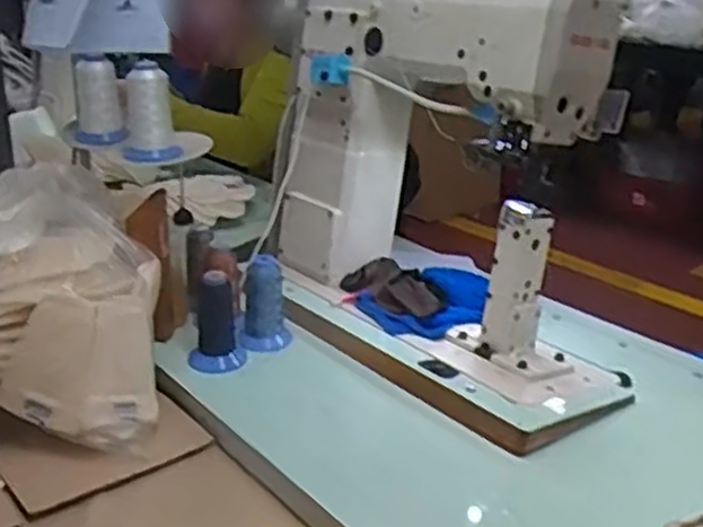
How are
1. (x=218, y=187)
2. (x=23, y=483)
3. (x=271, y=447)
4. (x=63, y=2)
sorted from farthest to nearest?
(x=218, y=187)
(x=271, y=447)
(x=63, y=2)
(x=23, y=483)

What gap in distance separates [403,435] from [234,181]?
57.2cm

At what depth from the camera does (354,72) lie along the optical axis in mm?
1061

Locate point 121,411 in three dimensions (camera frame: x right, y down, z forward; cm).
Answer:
(-24.0, 15.4, 86.9)

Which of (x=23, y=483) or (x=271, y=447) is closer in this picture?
(x=23, y=483)

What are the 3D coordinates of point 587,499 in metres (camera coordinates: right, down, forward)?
(0.313, 0.313, 1.149)

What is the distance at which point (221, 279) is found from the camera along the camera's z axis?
3.120 feet

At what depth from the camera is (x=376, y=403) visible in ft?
3.66

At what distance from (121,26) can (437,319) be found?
0.55 metres

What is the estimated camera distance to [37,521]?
775mm

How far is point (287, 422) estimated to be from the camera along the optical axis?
1.09 m

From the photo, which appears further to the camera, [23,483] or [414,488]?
[414,488]

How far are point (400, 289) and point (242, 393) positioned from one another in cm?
24.1

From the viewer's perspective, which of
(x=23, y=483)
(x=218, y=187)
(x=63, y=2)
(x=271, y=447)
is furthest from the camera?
(x=218, y=187)

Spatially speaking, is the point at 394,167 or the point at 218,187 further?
the point at 218,187

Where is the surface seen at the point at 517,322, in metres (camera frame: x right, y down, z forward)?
(0.188, 0.067, 0.973)

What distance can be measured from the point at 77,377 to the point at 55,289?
0.09m

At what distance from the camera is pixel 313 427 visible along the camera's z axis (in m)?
1.11

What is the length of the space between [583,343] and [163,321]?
514 mm

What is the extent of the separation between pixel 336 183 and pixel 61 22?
0.41m

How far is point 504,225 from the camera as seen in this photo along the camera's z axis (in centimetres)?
95.2

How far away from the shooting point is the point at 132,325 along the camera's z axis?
87.5 cm

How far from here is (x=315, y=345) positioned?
105.9 cm
